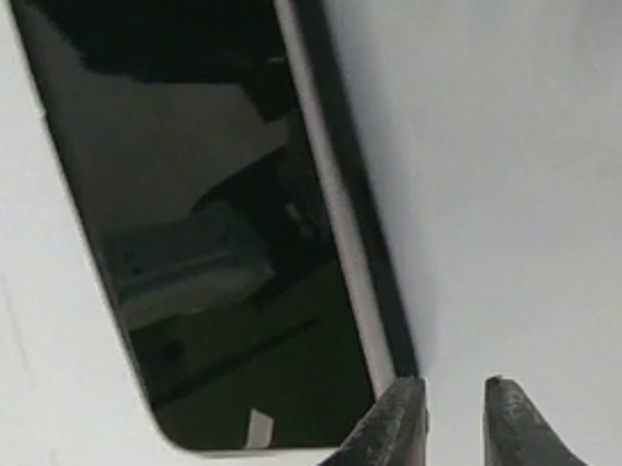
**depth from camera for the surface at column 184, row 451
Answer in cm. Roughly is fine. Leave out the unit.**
25

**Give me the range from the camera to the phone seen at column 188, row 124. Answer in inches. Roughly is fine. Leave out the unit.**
8

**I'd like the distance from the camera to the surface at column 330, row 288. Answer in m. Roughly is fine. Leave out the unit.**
0.21

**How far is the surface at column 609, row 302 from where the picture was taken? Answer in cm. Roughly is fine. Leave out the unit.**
19

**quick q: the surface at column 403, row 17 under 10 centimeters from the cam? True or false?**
false

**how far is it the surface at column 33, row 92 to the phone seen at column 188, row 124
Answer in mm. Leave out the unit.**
55

